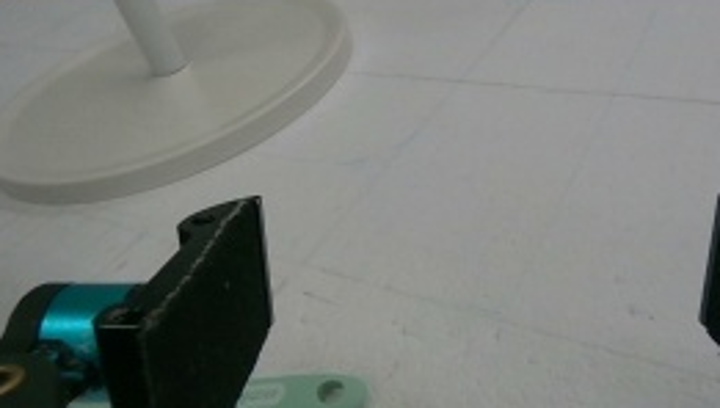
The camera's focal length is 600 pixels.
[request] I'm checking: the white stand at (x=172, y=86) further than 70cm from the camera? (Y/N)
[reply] N
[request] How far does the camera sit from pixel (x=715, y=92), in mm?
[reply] It's 223mm away.
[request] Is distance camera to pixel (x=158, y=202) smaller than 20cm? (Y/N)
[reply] N
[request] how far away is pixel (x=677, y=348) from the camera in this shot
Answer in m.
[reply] I'd say 0.146m.
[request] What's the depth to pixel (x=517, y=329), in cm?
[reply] Looks like 16.5cm.
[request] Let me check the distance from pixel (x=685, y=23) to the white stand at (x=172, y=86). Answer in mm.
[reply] My estimate is 263mm.
